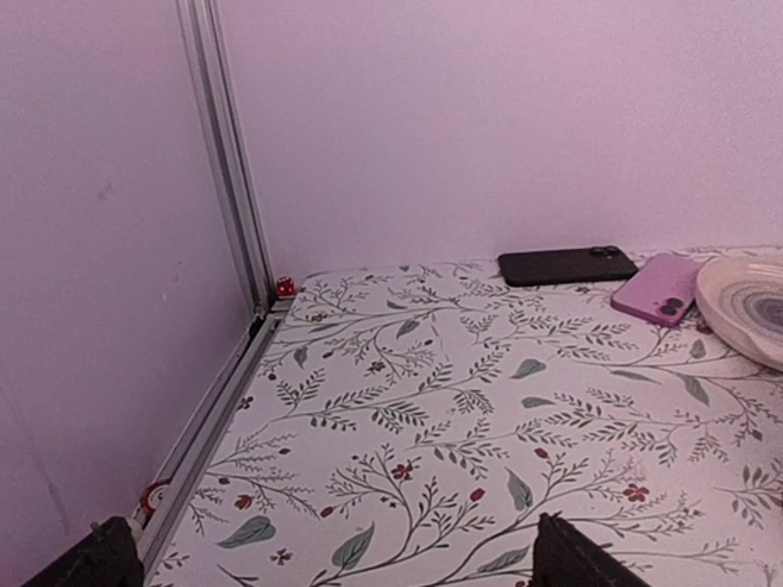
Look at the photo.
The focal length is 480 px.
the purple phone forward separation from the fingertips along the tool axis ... 27.6 cm
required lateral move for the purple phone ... right
